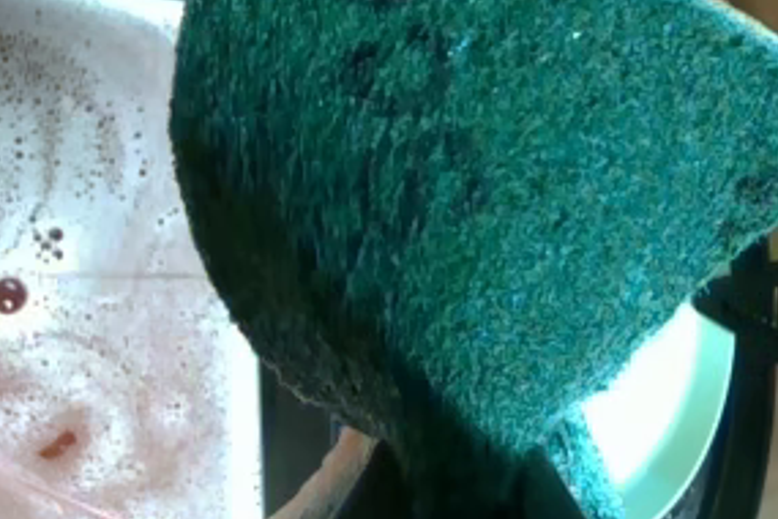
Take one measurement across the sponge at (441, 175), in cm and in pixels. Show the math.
True size ≈ 5.5 cm
Endpoints: (179, 36), (683, 304)
Size in the image = √((683 − 179)² + (304 − 36)²) = 571 px
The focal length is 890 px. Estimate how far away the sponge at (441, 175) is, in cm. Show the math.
Distance = focal length × true size ÷ size in the image = 890 × 5.5 ÷ 571 = 8.6 cm
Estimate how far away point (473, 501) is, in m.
0.080
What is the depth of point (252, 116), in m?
0.084
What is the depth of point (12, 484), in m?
0.226
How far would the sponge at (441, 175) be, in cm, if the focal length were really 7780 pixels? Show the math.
Distance = focal length × true size ÷ size in the image = 7780 × 5.5 ÷ 571 = 74.9 cm
